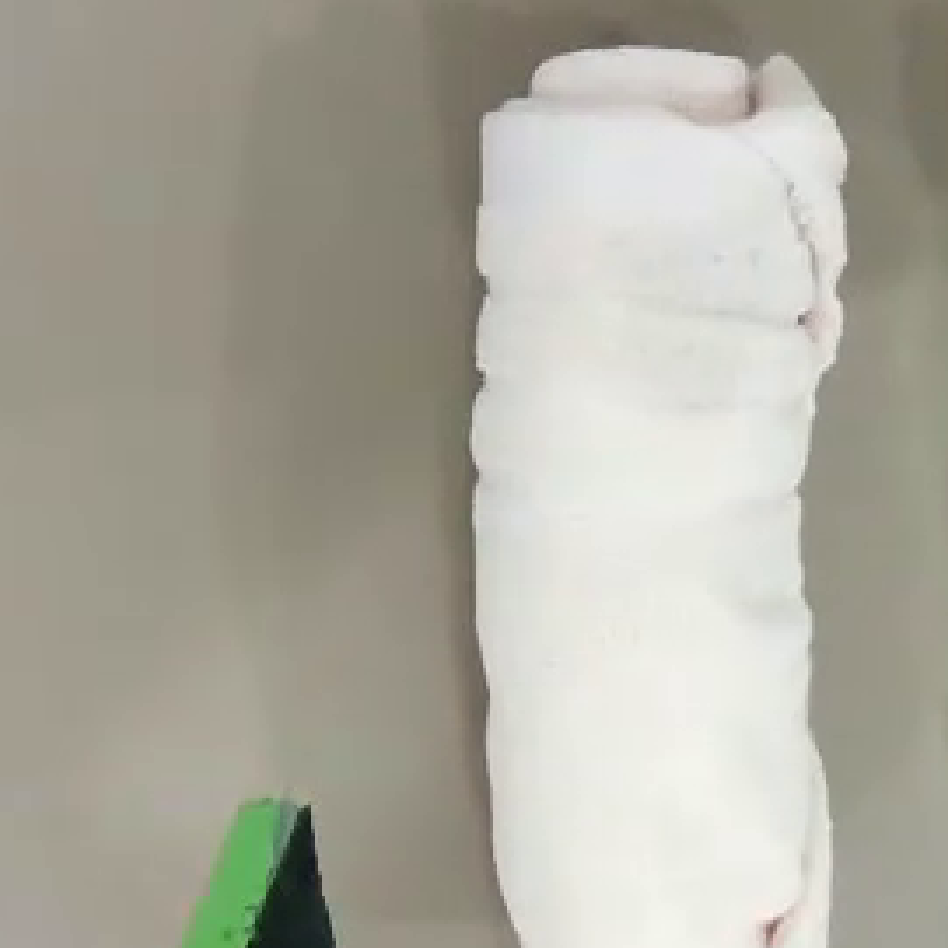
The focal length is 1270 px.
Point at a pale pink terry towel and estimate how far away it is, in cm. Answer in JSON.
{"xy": [662, 211], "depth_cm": 23.0}
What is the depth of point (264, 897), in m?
0.120
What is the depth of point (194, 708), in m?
0.279
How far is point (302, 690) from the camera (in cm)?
28.8
